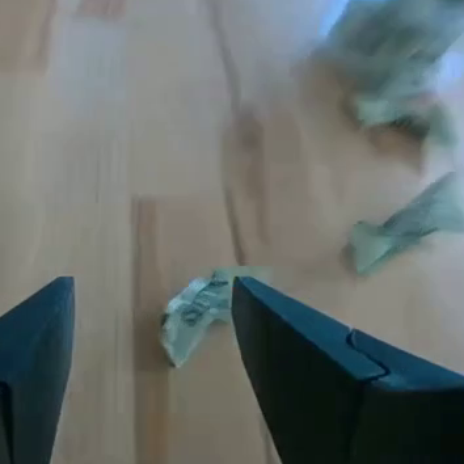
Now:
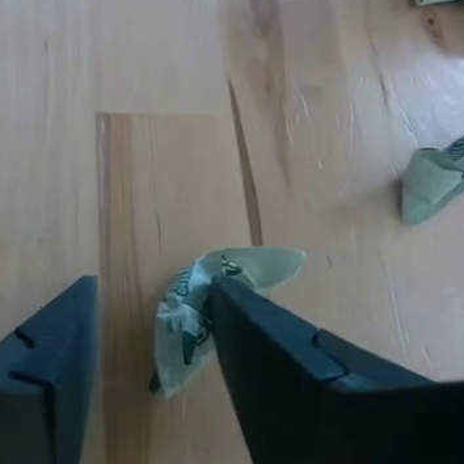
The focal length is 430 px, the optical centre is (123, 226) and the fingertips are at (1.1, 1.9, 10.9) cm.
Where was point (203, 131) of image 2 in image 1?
[205, 209]
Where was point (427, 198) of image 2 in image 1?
[368, 257]
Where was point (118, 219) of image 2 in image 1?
[146, 269]
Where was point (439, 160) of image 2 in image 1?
[370, 229]
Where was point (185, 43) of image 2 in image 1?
[193, 153]
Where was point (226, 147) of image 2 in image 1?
[221, 222]
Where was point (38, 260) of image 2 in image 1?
[91, 296]
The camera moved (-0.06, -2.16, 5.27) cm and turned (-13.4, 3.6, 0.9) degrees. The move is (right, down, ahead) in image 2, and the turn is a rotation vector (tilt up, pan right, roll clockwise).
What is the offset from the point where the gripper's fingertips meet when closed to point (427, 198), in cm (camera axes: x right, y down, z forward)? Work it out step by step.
In image 1: (368, 257)
Lens distortion: small
With the camera's turn undone = (368, 257) rotated by (13.4, -3.6, -0.9) degrees = (336, 153)
Shift in x = 336 - 427 = -91 px
Pixels from centre = 336 - 123 = 213 px
Depth = (focal length · move right - pixels from centre · move ahead) / shift = (430 · (-0.06) - 213 · 5.27) / (-91) = (-25.8 - 1122.51) / (-91) = -1148.31 / (-91) = 12.6 cm
Right of the camera = (x - centre x) · depth / focal length = (427 - 123) · 12.6 / 430 = 8.9 cm
Down from the camera = (y - centre y) · depth / focal length = (198 - 226) · 12.6 / 430 = -0.8 cm
Offset = (right, down, depth) - fingertips = (8.9, -0.8, 12.6) - (1.1, 1.9, 10.9) = (7.8, -2.7, 1.7) cm
Between the fingers? no
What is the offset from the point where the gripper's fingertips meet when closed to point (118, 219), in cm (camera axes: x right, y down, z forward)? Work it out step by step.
In image 1: (146, 269)
Lens distortion: small
With the camera's turn undone = (146, 269) rotated by (13.4, -3.6, -0.9) degrees = (119, 168)
Shift in y = 168 - 219 = -51 px
Pixels from centre = 168 - 226 = -58 px
Depth = (focal length · move down - pixels from centre · move ahead) / shift = (430 · (-2.16) - (-58) · 5.27) / (-51) = (-928.8 - (-305.66)) / (-51) = -623.14 / (-51) = 12.2 cm
Right of the camera = (x - centre x) · depth / focal length = (118 - 123) · 12.2 / 430 = -0.1 cm
Down from the camera = (y - centre y) · depth / focal length = (219 - 226) · 12.2 / 430 = -0.2 cm
Offset = (right, down, depth) - fingertips = (-0.1, -0.2, 12.2) - (1.1, 1.9, 10.9) = (-1.2, -2.1, 1.3) cm
Between the fingers? no
